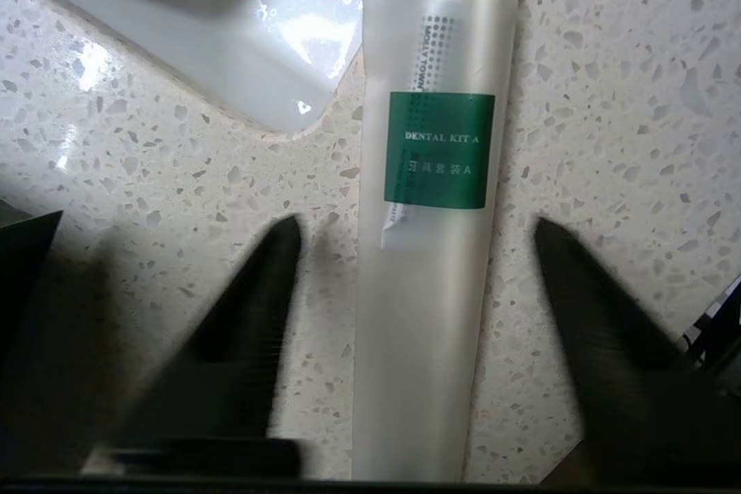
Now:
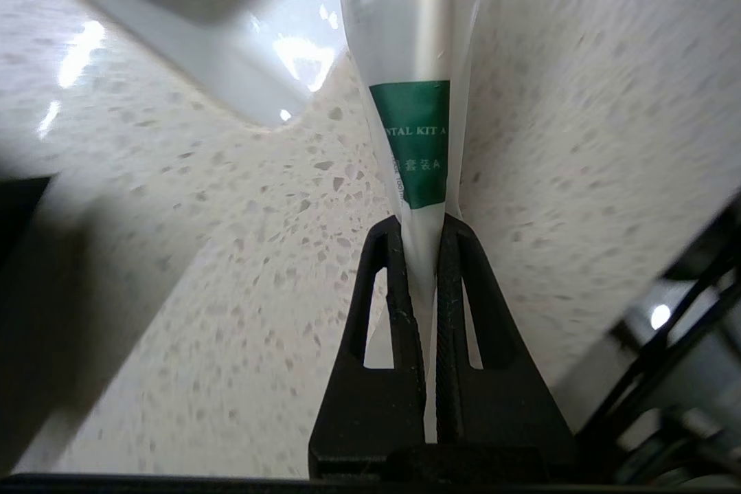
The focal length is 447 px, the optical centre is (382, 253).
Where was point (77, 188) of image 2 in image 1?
[90, 218]
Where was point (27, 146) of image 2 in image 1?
[35, 177]
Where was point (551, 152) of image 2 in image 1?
[613, 136]
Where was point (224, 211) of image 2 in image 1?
[246, 231]
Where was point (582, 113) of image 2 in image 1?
[649, 85]
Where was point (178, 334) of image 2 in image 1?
hidden
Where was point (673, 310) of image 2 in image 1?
out of view
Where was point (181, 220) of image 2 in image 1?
[202, 244]
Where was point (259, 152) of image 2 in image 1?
[278, 164]
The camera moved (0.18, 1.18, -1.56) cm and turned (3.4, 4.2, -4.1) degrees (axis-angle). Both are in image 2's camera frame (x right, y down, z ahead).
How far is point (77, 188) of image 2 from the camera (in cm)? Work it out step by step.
Match in image 1: (90, 218)
Lens distortion: small
With the camera's turn undone = (90, 218) rotated by (-3.4, -4.2, 4.1) degrees = (45, 220)
Parallax in x = 45 - 77 = -32 px
Pixels from centre = 45 - 382 = -337 px
Depth = (focal length * move right - pixels from centre * move ahead) / parallax = (447 * 0.18 - (-337) * (-1.56)) / (-32) = (80.46 - 525.72) / (-32) = -445.26 / (-32) = 13.9 cm
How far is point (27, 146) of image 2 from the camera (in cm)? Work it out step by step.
Match in image 1: (35, 177)
Lens distortion: small
With the camera's turn undone = (35, 177) rotated by (-3.4, -4.2, 4.1) degrees = (-11, 173)
Parallax in x = -11 - 27 = -38 px
Pixels from centre = -11 - 382 = -393 px
Depth = (focal length * move right - pixels from centre * move ahead) / parallax = (447 * 0.18 - (-393) * (-1.56)) / (-38) = (80.46 - 613.08) / (-38) = -532.62 / (-38) = 14.0 cm
